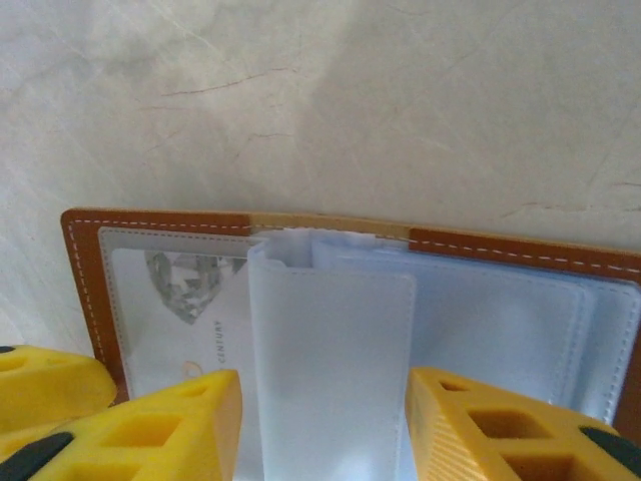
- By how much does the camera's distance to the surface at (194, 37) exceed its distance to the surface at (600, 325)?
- 2.8 cm
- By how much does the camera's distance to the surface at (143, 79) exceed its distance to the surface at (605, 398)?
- 3.6 cm
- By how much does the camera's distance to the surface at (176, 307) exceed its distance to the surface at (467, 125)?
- 3.1 cm
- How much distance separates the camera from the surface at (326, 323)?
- 9.5 cm
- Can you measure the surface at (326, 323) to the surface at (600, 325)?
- 5.7 cm
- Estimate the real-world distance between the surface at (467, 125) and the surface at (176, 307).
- 9.1 cm
